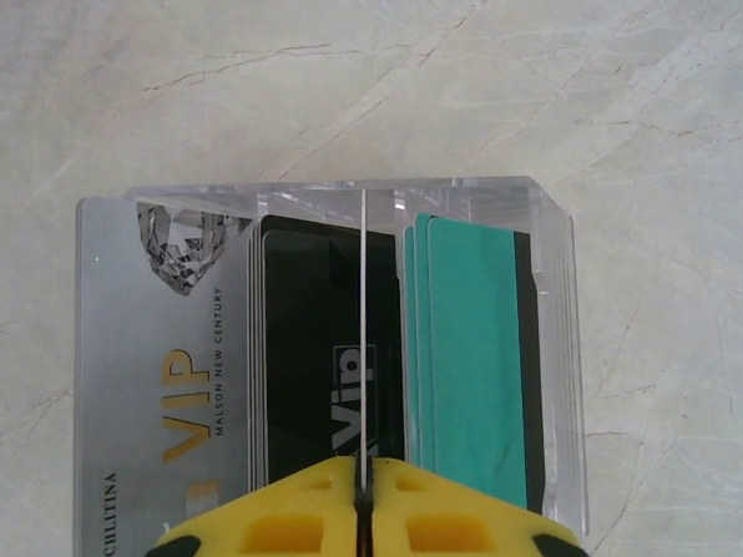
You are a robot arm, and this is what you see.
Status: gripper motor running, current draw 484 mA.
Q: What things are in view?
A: A clear plastic holder with silver, black and teal cards on a marble-look surface, and a yellow gripper.
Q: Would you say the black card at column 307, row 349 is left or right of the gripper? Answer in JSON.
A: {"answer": "left"}
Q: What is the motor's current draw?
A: The motor's current draw is 484 mA.
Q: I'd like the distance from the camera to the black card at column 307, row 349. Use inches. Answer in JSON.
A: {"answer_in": 4.5}
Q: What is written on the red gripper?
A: The gripper is yellow, with no visible writing.
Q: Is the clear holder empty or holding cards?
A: Holding cards
